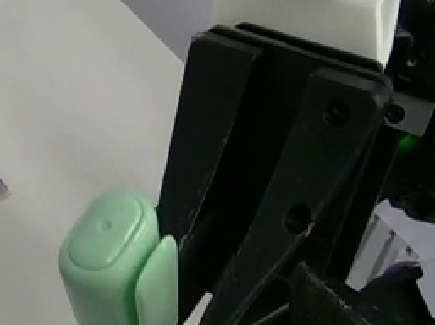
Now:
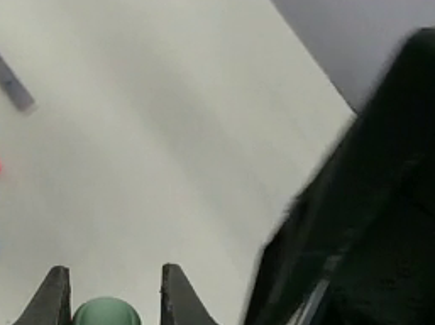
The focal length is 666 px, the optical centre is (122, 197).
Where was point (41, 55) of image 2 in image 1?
[15, 154]
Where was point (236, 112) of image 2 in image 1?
hidden
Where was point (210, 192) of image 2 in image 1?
hidden
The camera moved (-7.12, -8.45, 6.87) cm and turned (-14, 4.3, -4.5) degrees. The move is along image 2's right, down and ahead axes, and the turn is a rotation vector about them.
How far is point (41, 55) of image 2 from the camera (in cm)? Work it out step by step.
Match in image 1: (15, 154)
Lens distortion: small
With the camera's turn undone = (15, 154) rotated by (14, -4.3, 4.5) degrees = (-33, -29)
Shift in y = -29 - 55 = -84 px
Pixels from centre = -29 - 197 = -226 px
Depth = (focal length * move down - pixels from centre * move ahead) / shift = (666 * (-8.45) - (-226) * 6.87) / (-84) = (-5627.7 - (-1552.62)) / (-84) = -4075.08 / (-84) = 48.5 cm
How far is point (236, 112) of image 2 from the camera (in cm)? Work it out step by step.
Match in image 1: hidden, so can't triangulate
Depth by eye: about 61.3 cm
